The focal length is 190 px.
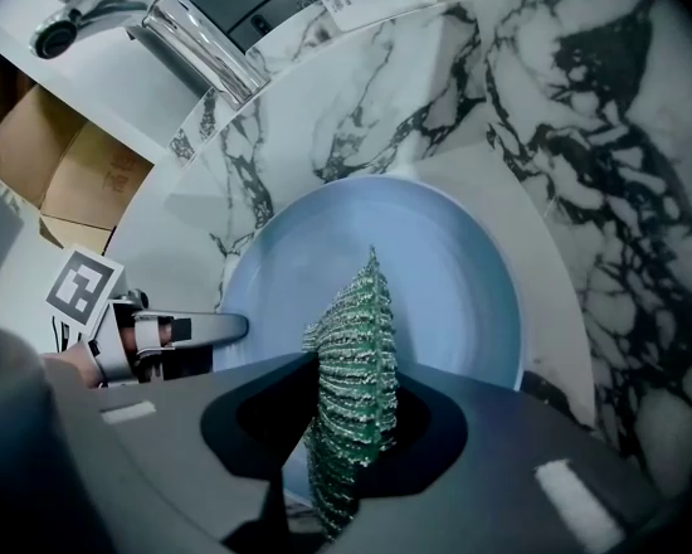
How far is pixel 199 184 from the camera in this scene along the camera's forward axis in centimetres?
17.4

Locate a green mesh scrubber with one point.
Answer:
(356, 355)

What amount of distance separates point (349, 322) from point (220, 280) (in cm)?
27.9

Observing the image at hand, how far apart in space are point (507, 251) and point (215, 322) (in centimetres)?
25.0

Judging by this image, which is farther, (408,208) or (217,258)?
(217,258)

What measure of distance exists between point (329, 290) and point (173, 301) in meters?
0.220

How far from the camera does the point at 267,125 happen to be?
12.7 cm

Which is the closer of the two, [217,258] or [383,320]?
[383,320]

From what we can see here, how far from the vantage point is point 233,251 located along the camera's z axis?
0.931 ft

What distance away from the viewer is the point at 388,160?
0.560 ft

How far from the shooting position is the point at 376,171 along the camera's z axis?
184mm

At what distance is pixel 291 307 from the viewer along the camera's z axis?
179mm

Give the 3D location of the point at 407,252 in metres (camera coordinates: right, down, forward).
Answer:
(0.047, -0.018, 0.140)

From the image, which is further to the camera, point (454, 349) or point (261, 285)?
point (261, 285)

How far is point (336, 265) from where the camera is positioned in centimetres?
17.0

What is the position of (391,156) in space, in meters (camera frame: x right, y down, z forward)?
(0.047, -0.120, 0.166)

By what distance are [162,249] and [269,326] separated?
0.192 meters

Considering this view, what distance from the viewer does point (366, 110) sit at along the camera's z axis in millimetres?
122
